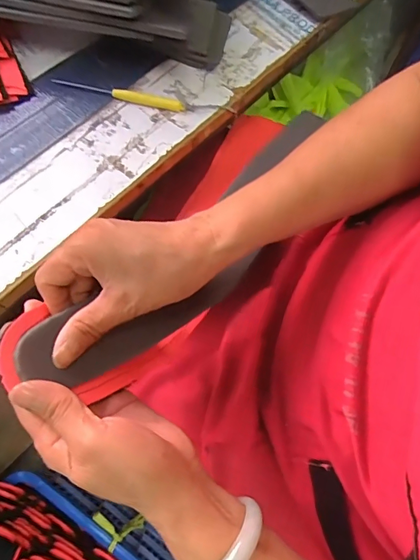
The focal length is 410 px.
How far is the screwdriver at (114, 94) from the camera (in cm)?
43.5
